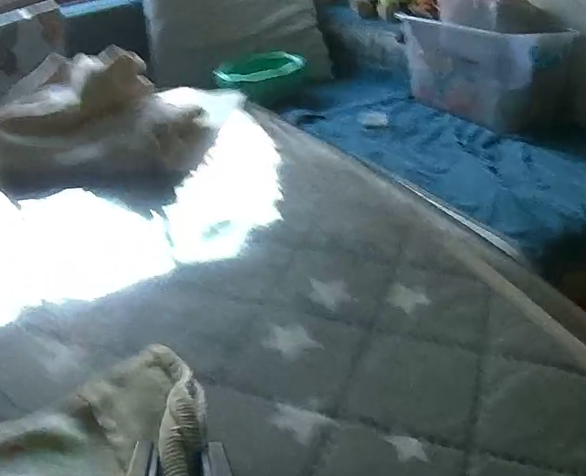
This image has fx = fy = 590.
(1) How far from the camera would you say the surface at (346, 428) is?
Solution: approx. 0.203 m
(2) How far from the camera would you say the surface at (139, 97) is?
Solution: approx. 0.515 m
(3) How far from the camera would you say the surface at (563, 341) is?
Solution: approx. 0.239 m
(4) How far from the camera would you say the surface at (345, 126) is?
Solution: approx. 1.438 m
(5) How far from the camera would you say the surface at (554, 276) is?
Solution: approx. 0.950 m
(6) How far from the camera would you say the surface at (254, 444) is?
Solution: approx. 0.199 m
